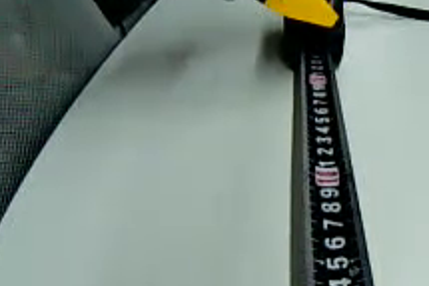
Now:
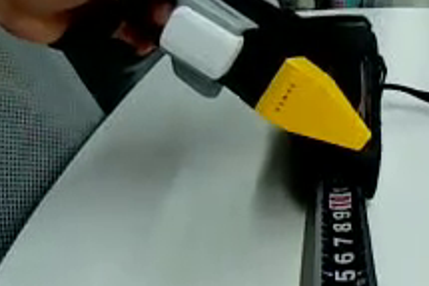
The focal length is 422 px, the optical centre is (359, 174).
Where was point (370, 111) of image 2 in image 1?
[332, 1]
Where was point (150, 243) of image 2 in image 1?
[177, 103]
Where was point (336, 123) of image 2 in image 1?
[316, 10]
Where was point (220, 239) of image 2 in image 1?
[229, 95]
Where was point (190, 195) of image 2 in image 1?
[203, 75]
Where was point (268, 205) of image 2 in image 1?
[262, 74]
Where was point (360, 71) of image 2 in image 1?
out of view
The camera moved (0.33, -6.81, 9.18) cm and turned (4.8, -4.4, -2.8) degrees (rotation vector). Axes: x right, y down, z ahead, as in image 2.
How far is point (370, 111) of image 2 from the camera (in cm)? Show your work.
In image 1: (332, 1)
Lens distortion: too large to triangulate
Depth by eye ≈ 19.8 cm
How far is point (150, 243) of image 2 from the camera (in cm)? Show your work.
In image 1: (177, 103)
Lens distortion: too large to triangulate
Depth by eye ≈ 20.0 cm
